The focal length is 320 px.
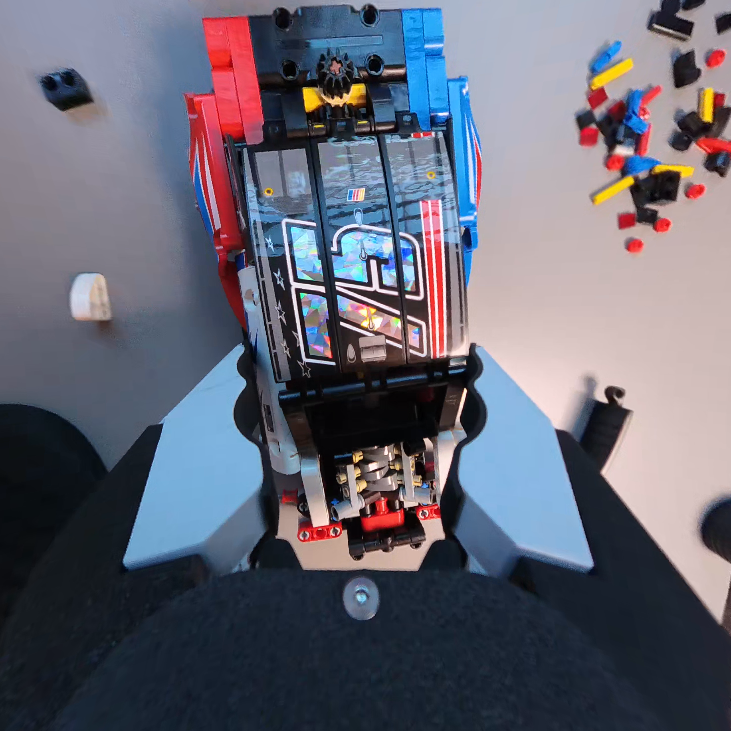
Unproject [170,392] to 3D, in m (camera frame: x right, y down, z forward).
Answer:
(-0.109, 0.015, 0.177)

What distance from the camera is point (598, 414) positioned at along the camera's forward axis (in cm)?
19.9

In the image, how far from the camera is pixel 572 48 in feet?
0.58

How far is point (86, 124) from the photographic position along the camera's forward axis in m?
0.16

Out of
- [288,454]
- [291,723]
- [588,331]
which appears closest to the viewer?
[291,723]

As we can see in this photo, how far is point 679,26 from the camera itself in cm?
17.8

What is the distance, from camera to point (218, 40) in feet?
0.39

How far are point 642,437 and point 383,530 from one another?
0.605 ft

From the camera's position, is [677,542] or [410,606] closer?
[410,606]

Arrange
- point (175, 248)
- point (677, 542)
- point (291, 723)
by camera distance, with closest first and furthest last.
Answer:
point (291, 723), point (175, 248), point (677, 542)

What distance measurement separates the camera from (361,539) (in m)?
0.16

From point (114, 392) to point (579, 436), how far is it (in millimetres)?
279

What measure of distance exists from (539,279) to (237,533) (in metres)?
0.20

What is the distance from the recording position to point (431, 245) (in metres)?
0.11

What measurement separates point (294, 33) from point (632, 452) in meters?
0.29

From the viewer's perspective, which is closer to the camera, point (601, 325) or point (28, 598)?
point (28, 598)

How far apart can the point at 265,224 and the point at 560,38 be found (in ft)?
0.65

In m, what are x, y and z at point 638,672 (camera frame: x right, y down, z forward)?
(0.038, 0.043, 0.045)

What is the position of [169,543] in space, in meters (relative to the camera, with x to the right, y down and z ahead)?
(-0.037, 0.033, 0.059)

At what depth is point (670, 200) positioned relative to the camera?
18.6 centimetres

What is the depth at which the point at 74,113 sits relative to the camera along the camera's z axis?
15.6cm

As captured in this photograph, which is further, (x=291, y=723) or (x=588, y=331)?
(x=588, y=331)

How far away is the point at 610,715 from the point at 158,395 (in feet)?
0.66
